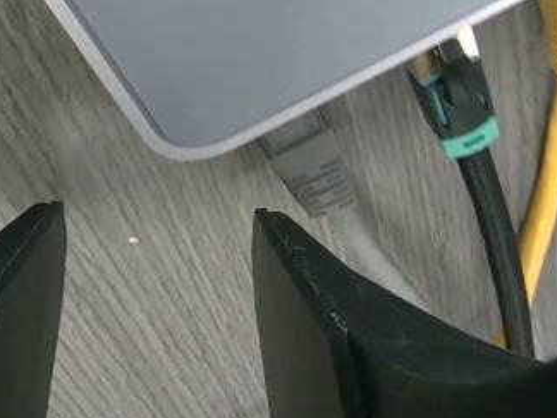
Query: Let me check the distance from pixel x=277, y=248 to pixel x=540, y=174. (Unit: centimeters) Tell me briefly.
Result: Straight-line distance, pixel x=277, y=248 to pixel x=540, y=174: 8.8 cm.
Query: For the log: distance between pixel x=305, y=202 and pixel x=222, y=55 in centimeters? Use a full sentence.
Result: The actual distance between pixel x=305, y=202 and pixel x=222, y=55 is close to 5.8 cm.
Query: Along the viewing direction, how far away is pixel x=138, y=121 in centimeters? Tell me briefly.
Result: The range from the camera to pixel x=138, y=121 is 11.6 cm.
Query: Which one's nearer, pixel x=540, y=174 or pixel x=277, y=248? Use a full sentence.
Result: Comparing pixel x=540, y=174 and pixel x=277, y=248, the smaller distance from the camera belongs to pixel x=277, y=248.
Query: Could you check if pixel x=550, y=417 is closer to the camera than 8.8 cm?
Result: Yes.
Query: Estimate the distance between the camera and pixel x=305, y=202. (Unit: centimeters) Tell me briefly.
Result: The depth at pixel x=305, y=202 is 16.4 cm.
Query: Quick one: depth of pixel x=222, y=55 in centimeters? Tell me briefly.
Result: In camera coordinates, pixel x=222, y=55 has a depth of 11.2 cm.
